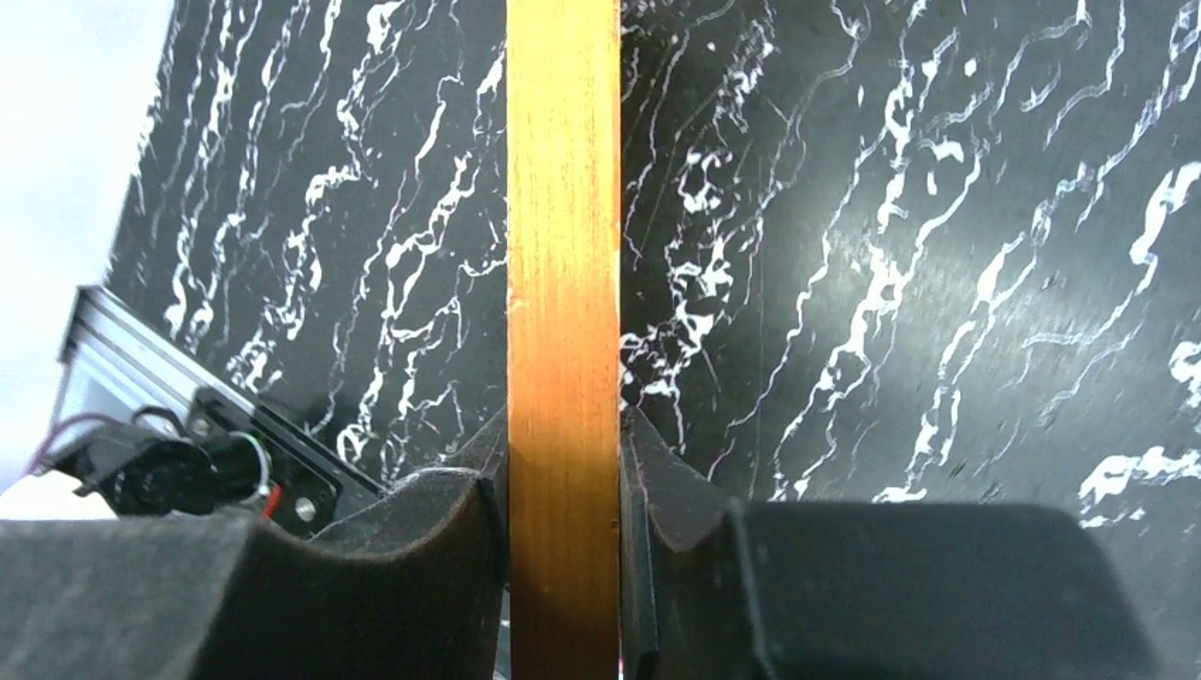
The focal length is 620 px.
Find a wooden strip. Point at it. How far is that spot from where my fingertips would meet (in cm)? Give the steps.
Where the fingertips would meet: at (569, 419), depth ≈ 14.9 cm
Wooden strip: at (564, 41), depth ≈ 11.0 cm
Ahead = object depth − fingertip depth = 11.0 − 14.9 = -3.9 cm
Right of the fingertips ≈ 0.1 cm
Down from the fingertips ≈ -7.2 cm
Total distance = √(ahead² + right² + down²) = √((-3.9)² + 0.1² + (-7.2)²) = 8.2 cm
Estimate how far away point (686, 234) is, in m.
0.418
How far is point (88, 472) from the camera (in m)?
0.438
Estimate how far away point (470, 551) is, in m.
0.080
